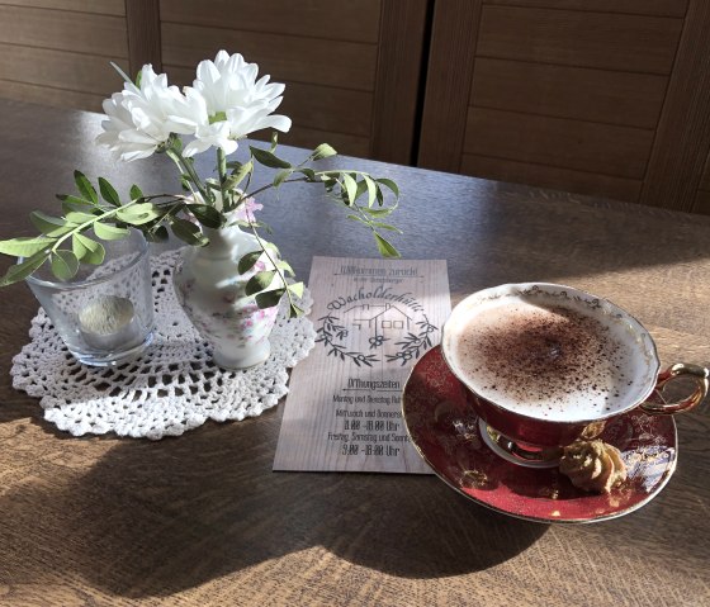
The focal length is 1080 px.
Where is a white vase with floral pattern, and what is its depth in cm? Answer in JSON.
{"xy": [226, 298], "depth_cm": 59.7}
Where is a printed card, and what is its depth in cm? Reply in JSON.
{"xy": [363, 364], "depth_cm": 64.6}
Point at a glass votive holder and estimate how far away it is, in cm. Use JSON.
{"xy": [103, 303], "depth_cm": 61.8}
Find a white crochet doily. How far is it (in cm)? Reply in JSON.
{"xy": [157, 375], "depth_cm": 62.8}
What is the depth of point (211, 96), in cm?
55.7
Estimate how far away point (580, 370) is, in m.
0.569
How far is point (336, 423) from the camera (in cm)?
60.0
